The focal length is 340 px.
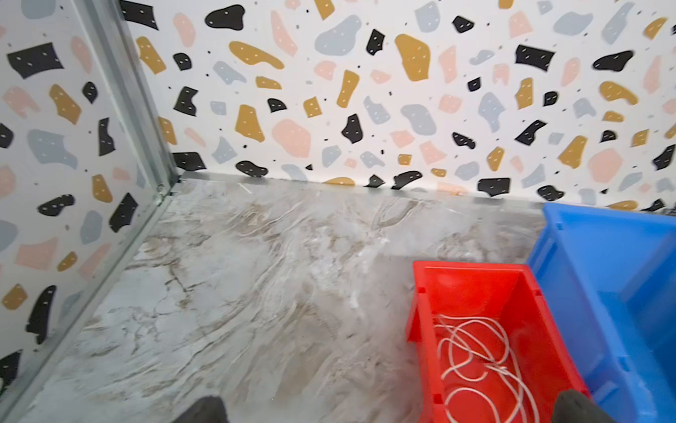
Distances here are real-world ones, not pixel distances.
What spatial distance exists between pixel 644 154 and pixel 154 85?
2.361 ft

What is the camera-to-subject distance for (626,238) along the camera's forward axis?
0.32 metres

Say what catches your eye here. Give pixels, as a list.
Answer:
- white cable (490, 411)

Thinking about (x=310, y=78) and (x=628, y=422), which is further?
(x=310, y=78)

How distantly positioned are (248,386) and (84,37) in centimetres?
41.3

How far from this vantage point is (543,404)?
0.26 meters

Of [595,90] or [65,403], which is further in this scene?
[595,90]

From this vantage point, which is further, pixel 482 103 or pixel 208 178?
pixel 208 178

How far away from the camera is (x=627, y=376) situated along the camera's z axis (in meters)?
0.20

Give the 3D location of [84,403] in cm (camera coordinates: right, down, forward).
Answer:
(-20.8, 15.0, 31.8)

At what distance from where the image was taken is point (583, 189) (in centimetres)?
51.6

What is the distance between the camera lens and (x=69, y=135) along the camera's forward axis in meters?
0.46

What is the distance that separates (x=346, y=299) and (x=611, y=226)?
29.7 centimetres

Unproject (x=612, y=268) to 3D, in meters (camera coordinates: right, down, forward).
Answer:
(0.318, 0.062, 0.347)

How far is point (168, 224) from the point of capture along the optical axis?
1.580 feet

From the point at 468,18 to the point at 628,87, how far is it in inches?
9.81

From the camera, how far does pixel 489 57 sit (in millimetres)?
414

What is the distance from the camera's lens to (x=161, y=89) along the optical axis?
1.612 ft
